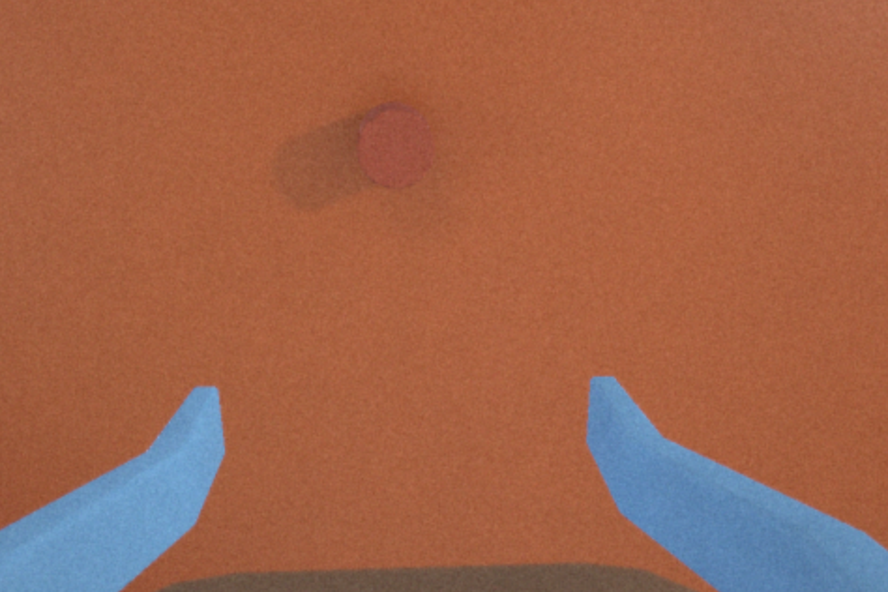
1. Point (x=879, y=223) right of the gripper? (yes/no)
yes
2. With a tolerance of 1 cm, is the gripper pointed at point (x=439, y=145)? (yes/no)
no
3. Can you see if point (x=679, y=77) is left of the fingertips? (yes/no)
no
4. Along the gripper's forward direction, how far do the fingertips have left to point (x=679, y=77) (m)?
That'd be 0.304 m.
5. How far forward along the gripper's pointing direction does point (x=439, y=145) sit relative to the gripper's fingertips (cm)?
It's 30.2 cm.
